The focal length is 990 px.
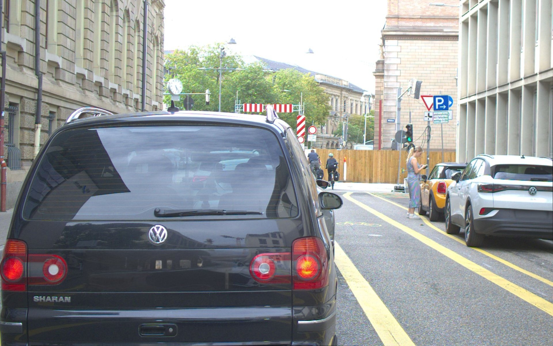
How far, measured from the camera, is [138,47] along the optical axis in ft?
141

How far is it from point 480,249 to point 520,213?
3.25 feet

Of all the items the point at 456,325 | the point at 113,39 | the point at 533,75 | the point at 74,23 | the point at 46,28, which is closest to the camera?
the point at 456,325

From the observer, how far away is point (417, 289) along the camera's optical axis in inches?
448

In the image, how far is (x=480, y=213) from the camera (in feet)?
54.8

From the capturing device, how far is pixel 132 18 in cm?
4070

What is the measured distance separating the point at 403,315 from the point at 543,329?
130 cm

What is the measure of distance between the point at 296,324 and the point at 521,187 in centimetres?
1228

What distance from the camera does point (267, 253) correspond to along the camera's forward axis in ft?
15.6

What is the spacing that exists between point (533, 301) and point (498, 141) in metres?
28.7

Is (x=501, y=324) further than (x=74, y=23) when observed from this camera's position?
No

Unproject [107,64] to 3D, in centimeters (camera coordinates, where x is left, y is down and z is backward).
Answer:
(617, -385, -3636)

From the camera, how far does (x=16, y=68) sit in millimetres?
22672

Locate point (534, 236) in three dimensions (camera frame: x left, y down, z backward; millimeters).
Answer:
(-4319, 1110, -16380)

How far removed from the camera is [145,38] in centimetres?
4613

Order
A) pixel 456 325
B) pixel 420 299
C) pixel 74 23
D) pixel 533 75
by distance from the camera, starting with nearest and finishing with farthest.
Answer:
pixel 456 325 < pixel 420 299 < pixel 74 23 < pixel 533 75

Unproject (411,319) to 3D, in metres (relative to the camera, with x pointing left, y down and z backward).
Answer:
(-1.29, 1.40, -9.32)

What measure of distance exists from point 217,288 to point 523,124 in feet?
104

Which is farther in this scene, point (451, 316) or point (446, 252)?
point (446, 252)

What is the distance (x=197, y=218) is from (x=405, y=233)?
12275 mm

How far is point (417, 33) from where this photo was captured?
63993 millimetres

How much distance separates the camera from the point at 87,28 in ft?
109

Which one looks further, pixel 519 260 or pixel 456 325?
pixel 519 260
